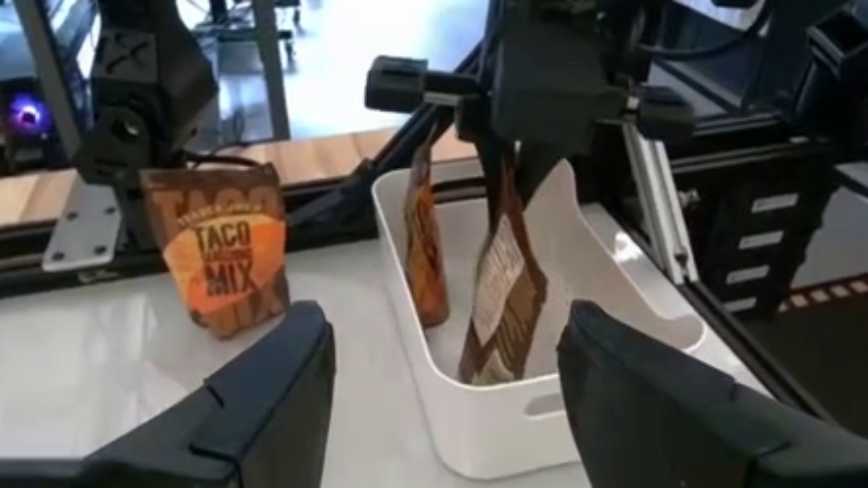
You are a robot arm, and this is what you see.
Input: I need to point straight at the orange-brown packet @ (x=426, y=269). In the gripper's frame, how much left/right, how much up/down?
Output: 1.3 centimeters right / 10.3 centimeters down
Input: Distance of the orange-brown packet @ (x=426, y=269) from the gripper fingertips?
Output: 28.1 centimeters
